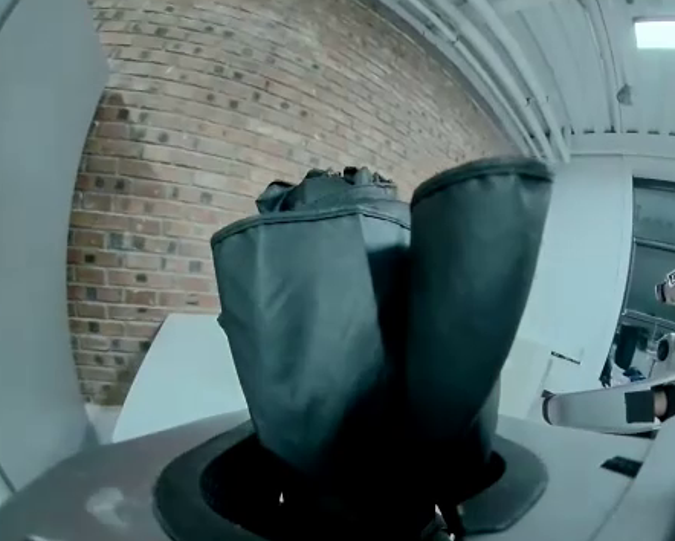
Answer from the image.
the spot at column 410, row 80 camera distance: 106.8cm
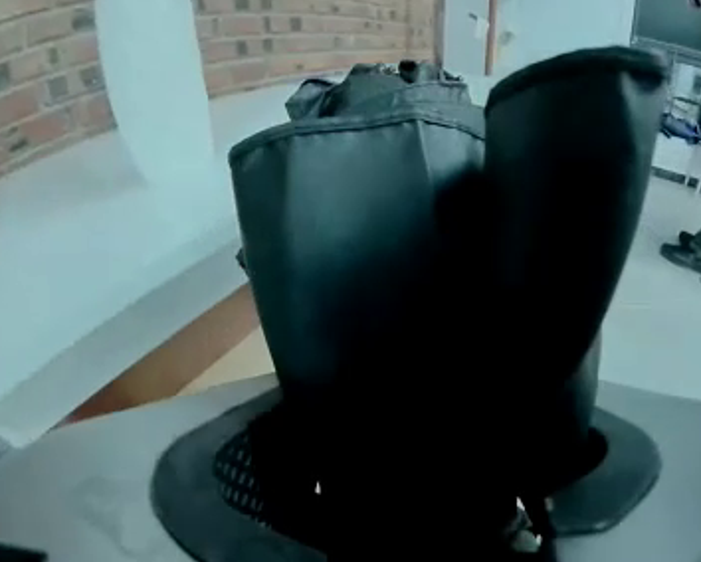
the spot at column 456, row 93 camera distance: 9.0cm
